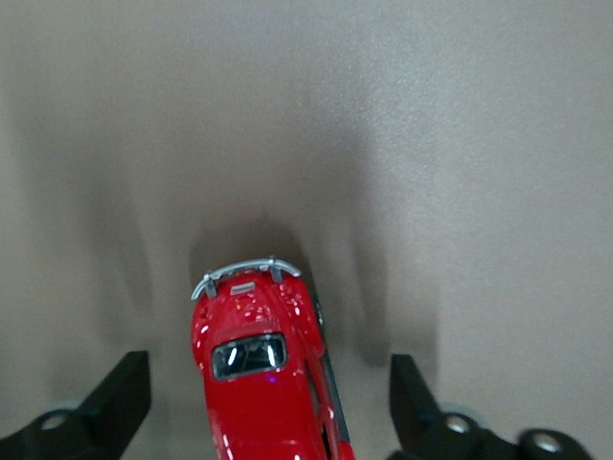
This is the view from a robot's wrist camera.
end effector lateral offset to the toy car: Right by 3 mm.
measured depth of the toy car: 125 mm.
